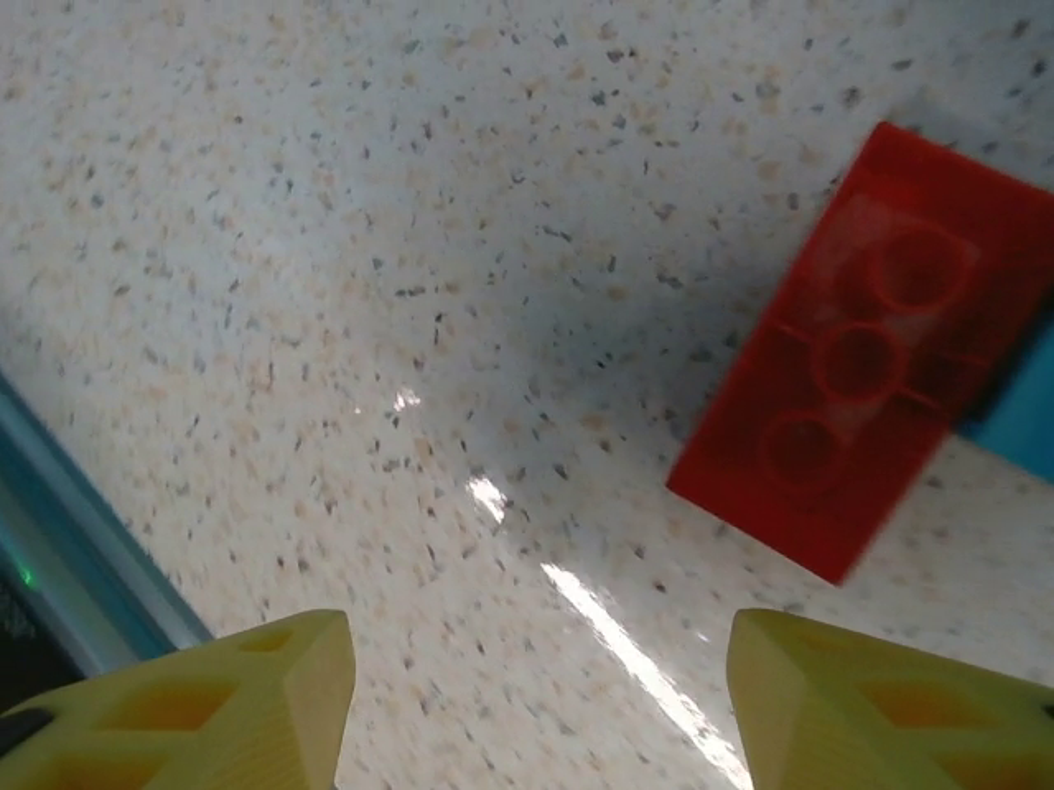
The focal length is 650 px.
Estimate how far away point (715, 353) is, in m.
0.124
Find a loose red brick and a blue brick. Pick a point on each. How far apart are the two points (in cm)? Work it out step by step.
Loose red brick: at (857, 420), depth ≈ 9.8 cm
Blue brick: at (1025, 413), depth ≈ 8.4 cm
Gap across the image ≈ 1.5 cm
Depth gap = 9.8 - 8.4 = 1.4 cm
Total distance = √(gap across the image² + depth gap²) = √(1.5² + 1.4²) = 2.1 cm
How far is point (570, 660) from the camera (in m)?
0.139
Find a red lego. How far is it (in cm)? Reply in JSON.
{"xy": [857, 353], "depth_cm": 9.7}
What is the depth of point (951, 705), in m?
0.067
